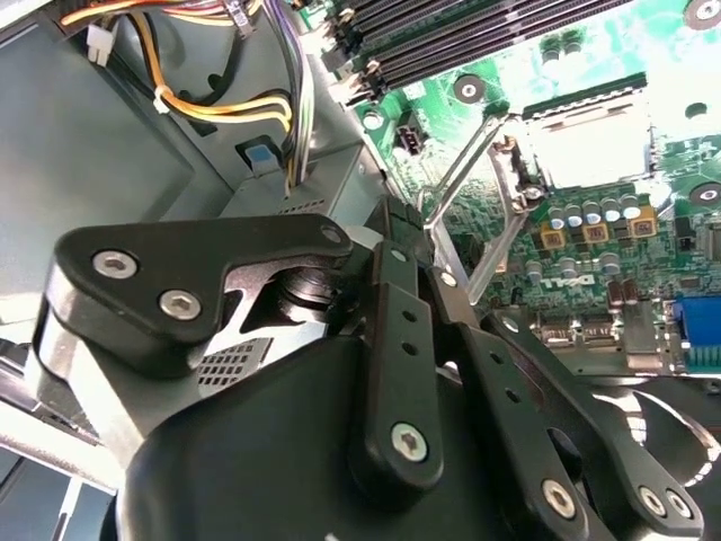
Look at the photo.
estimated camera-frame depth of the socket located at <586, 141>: 6.7 inches
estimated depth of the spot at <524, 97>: 6.7 inches
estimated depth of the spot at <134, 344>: 2.8 inches
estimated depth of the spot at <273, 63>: 8.0 inches
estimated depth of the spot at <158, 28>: 8.0 inches
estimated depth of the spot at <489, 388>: 3.4 inches
